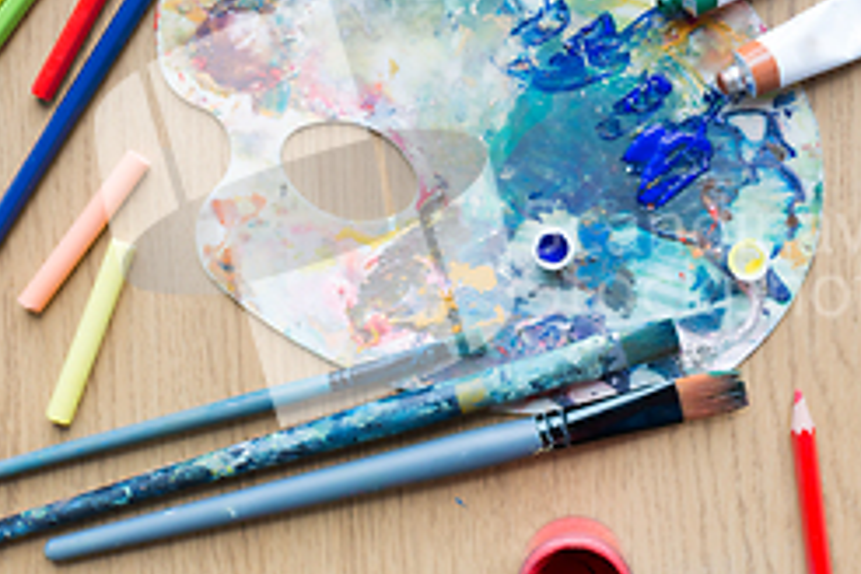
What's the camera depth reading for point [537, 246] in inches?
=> 14.4 inches
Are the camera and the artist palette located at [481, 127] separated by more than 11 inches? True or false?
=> true
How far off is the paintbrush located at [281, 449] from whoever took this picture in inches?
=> 14.2 inches
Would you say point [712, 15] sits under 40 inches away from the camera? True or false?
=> true
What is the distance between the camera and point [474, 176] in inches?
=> 14.5 inches
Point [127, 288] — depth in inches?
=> 14.7 inches
